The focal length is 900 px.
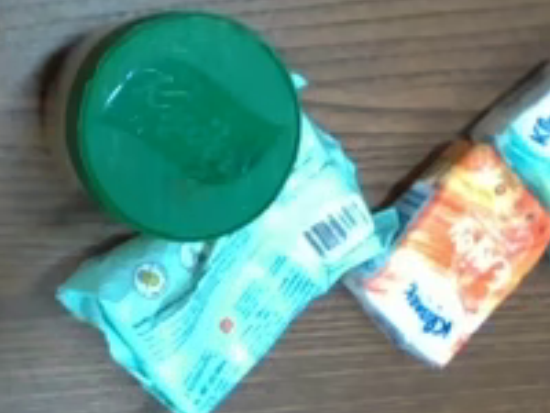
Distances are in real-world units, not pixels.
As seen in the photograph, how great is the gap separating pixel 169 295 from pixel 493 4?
181 mm

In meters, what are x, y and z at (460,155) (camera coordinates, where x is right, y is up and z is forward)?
(0.071, 0.020, 0.355)

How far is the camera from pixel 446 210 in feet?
1.153

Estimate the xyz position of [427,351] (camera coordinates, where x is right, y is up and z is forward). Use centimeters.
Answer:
(5.9, -5.6, 35.8)

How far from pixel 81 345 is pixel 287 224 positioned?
0.090 m

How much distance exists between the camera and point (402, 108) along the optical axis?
36.5 cm

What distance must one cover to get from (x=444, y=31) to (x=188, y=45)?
0.503 ft

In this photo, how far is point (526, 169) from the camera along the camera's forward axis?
35.7cm

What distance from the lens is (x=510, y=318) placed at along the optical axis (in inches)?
15.65

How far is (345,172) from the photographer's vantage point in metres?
0.343

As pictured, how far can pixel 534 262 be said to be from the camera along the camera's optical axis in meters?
0.398

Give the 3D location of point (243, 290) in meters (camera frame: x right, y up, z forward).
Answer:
(-0.012, -0.031, 0.330)

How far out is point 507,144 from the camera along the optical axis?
1.160 ft

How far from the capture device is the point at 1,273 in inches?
12.59

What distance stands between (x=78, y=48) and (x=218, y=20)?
0.268 ft

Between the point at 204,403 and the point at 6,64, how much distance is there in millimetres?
140

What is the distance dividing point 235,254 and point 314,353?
0.224ft

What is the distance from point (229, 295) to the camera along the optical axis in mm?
327
